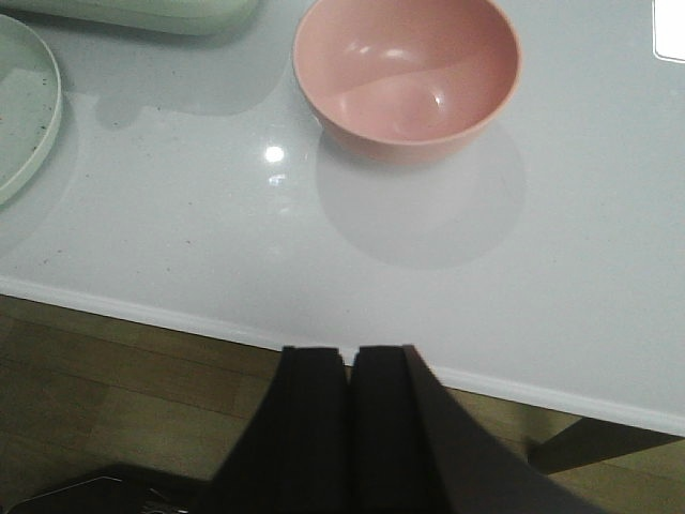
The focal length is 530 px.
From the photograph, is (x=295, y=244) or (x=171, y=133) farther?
(x=171, y=133)

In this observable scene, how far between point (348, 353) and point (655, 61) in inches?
12.06

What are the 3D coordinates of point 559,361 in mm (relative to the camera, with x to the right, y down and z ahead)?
(124, 66, 299)

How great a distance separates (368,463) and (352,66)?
1.076 feet

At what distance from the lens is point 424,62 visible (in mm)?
368

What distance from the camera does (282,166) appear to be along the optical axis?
1.158 feet

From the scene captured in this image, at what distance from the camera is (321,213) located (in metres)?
0.34

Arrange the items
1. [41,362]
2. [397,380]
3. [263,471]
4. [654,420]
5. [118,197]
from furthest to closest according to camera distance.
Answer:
[41,362] → [118,197] → [654,420] → [397,380] → [263,471]

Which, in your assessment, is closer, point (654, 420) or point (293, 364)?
point (293, 364)

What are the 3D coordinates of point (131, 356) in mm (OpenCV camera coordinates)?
(-425, 227, 1083)

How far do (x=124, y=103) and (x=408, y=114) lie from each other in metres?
0.20

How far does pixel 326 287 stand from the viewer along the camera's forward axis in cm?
31.8

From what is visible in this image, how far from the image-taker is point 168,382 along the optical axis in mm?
1060

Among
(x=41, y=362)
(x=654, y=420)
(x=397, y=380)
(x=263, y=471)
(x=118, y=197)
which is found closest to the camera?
(x=263, y=471)

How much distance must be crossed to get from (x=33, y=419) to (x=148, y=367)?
231 mm

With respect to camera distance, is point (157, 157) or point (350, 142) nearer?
point (350, 142)

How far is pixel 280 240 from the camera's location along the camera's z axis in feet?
1.08

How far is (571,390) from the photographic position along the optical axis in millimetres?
293

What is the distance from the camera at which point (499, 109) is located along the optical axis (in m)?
0.29

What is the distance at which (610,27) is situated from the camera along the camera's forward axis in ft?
1.30

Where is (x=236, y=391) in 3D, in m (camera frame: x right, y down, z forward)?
(-0.206, 0.292, 1.053)

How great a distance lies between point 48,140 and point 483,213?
279mm

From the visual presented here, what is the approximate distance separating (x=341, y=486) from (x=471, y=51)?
321mm
